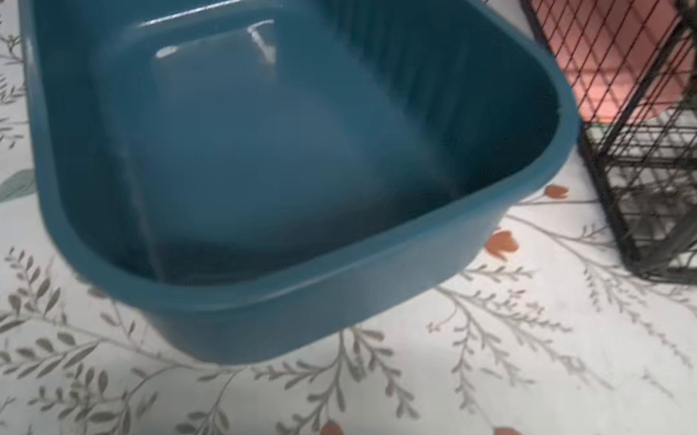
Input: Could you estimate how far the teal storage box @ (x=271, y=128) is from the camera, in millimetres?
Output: That's 225 mm.
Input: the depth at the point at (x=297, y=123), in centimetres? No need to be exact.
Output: Somewhere near 23 cm.
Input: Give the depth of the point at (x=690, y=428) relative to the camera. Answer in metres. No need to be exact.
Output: Its depth is about 0.16 m.
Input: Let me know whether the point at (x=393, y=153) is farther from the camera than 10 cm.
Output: Yes.
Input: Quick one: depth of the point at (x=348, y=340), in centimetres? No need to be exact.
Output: Its depth is about 16 cm.
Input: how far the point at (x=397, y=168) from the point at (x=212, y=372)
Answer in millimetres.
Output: Around 118 mm, point to point.
